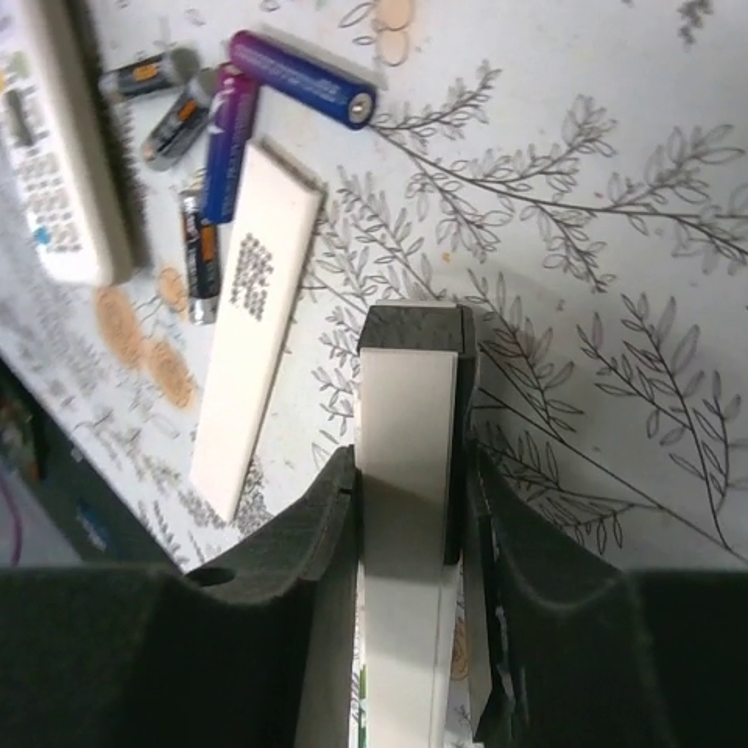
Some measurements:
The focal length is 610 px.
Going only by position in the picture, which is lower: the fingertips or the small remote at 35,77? The fingertips
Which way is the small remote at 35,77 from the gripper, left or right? Left
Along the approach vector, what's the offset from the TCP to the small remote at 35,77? 4.5 inches
